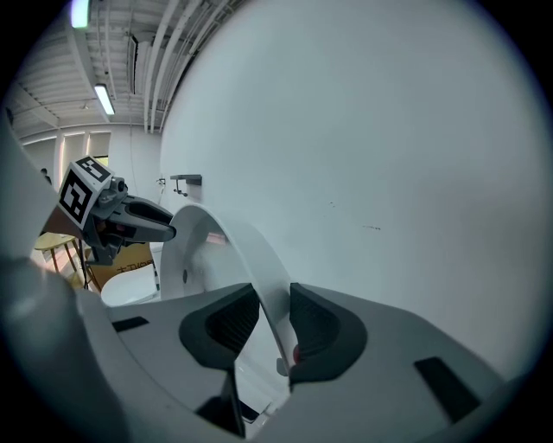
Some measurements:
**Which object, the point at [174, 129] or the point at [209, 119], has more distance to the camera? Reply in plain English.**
The point at [174, 129] sits farther back.

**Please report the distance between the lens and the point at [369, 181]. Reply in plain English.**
Looks like 153mm.

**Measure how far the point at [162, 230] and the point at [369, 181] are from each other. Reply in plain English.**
I'd say 303mm.

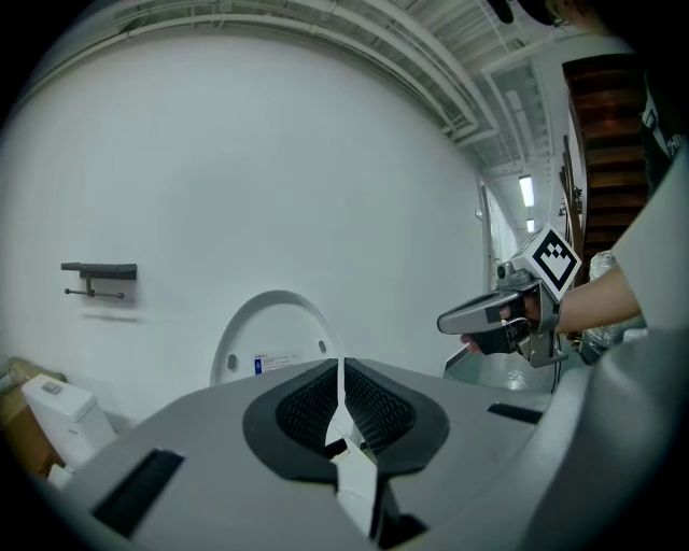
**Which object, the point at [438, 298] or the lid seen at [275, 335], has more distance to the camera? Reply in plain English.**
The point at [438, 298] sits farther back.

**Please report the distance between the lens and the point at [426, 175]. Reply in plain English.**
Looks like 940mm.

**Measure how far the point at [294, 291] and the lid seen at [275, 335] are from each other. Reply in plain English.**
I'd say 165mm.

